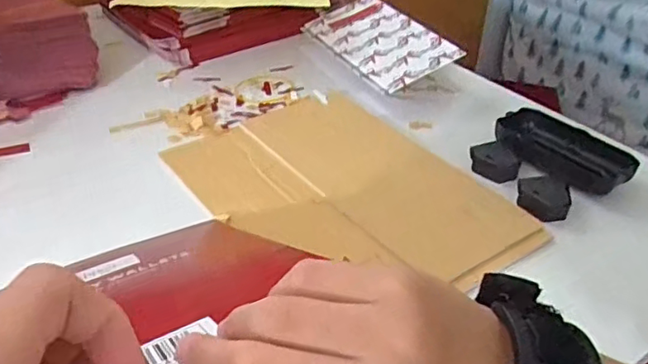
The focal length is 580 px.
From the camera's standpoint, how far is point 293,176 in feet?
1.532

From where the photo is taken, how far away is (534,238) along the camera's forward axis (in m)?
0.425

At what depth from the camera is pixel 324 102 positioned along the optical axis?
0.561 m

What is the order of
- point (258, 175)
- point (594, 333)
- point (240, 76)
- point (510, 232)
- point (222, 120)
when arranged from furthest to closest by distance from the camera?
point (240, 76) → point (222, 120) → point (258, 175) → point (510, 232) → point (594, 333)

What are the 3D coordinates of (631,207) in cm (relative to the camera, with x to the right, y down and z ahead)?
(23.9, 2.0, 45.7)

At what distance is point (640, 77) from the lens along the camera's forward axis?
4.052 feet

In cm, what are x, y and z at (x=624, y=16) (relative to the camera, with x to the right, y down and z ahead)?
(60.6, -33.4, 119.2)

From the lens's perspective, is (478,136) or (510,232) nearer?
(510,232)

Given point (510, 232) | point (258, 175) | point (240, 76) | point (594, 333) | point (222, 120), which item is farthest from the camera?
point (240, 76)

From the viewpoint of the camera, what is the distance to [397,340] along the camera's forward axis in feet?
0.556

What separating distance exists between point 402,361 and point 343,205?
0.908 feet

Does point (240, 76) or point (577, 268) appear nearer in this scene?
point (577, 268)

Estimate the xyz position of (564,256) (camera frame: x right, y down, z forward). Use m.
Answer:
(0.168, 0.052, 0.408)

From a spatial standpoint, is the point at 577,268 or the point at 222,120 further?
the point at 222,120

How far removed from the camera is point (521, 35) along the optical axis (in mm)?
1386

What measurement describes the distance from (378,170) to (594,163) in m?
0.176

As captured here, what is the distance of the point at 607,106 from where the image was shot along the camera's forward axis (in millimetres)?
1291

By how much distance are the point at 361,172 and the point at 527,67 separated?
106.7 centimetres

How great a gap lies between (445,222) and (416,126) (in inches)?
5.91

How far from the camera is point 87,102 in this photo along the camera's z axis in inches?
22.04

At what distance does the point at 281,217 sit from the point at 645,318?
9.76 inches

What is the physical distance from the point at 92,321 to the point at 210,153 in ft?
1.131

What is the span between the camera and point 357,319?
174mm
